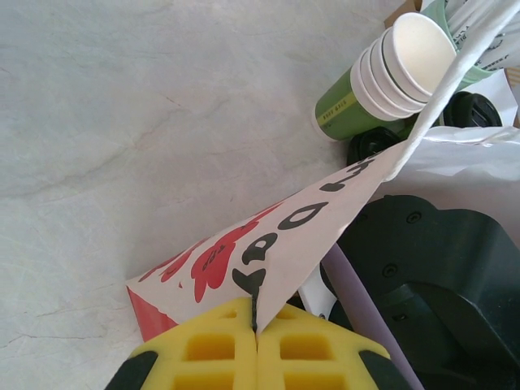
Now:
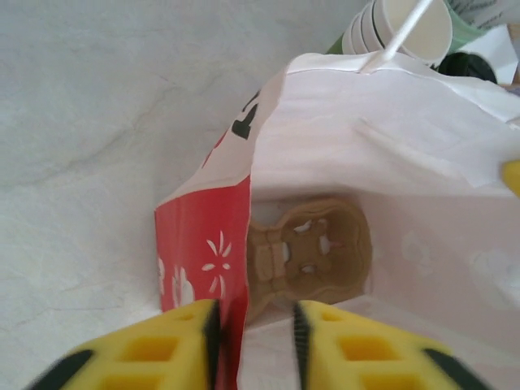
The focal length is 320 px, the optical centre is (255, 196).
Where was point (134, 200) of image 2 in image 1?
[129, 220]
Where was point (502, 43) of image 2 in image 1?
[502, 87]
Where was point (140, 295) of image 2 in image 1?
[126, 324]
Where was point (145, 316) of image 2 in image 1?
[129, 349]
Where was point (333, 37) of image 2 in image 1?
[339, 72]
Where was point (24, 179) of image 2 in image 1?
[14, 191]
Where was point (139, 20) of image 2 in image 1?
[150, 43]
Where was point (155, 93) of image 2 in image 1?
[160, 114]
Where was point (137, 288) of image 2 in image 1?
[123, 317]
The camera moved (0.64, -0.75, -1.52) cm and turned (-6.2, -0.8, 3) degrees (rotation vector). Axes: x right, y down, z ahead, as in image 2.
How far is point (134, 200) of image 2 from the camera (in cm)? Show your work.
Same point in image 1: (129, 220)
Lens distortion: small
With the camera's turn undone = (129, 220) rotated by (6.2, 0.8, -3) degrees = (135, 192)
Disparity in y = 192 - 200 = -8 px, too small to triangulate
Depth ≈ 32.9 cm
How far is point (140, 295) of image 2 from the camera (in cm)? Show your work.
Same point in image 1: (126, 324)
Lens distortion: small
With the camera's turn undone = (126, 324) rotated by (6.2, 0.8, -3) degrees = (141, 291)
Disparity in y = 291 - 295 = -4 px, too small to triangulate
Depth ≈ 31.9 cm
